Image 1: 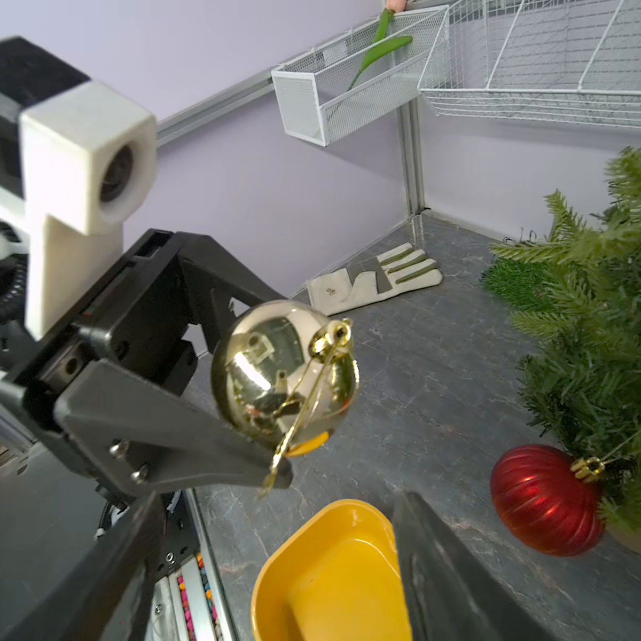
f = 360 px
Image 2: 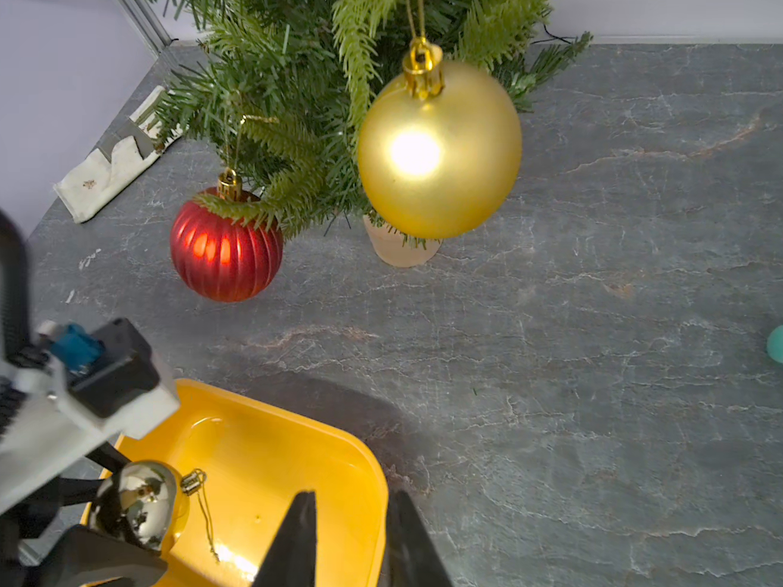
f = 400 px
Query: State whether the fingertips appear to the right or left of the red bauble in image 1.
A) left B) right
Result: A
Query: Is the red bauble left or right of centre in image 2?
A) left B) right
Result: A
